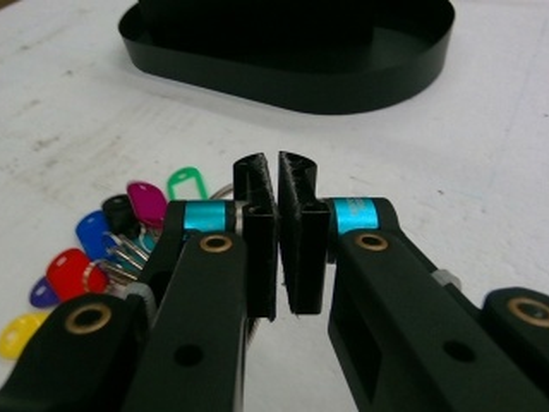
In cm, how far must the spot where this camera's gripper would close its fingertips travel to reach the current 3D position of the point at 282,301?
6.6

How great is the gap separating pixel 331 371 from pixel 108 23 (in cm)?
45.5

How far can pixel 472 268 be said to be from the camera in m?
0.169

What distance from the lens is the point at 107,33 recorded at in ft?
1.329

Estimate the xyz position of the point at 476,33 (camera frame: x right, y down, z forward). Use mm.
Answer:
(155, -134, 302)

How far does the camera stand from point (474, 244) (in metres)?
0.177

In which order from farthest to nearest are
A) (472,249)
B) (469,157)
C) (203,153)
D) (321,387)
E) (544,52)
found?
(544,52)
(203,153)
(469,157)
(472,249)
(321,387)

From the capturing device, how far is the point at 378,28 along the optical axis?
1.061 ft

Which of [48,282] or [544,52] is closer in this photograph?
[48,282]

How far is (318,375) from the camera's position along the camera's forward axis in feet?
0.476

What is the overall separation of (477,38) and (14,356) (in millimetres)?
362

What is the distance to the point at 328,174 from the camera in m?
0.216

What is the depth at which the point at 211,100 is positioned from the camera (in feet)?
0.927

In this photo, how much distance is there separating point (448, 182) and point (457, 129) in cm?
4.6

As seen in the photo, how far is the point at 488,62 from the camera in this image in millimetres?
274

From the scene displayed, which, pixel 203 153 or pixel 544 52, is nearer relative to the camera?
pixel 203 153

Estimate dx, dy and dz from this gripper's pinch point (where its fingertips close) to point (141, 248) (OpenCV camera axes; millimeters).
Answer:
(-66, 15, 69)

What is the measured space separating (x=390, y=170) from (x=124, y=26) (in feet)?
0.938

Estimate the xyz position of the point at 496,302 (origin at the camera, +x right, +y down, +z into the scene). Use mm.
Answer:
(36, 16, 64)

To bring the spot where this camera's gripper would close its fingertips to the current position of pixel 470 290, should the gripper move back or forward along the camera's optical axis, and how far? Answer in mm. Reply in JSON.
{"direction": "forward", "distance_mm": 50}

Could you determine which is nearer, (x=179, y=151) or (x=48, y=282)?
(x=48, y=282)

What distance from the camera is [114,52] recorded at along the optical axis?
367 millimetres

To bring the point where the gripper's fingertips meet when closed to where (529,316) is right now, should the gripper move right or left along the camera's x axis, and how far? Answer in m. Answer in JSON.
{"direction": "right", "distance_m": 0.041}

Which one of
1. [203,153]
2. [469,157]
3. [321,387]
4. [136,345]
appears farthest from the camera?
[203,153]

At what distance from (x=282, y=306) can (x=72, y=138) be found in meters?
0.213

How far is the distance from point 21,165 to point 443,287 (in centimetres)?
29.1

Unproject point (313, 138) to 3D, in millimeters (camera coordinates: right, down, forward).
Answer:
(24, -43, 240)
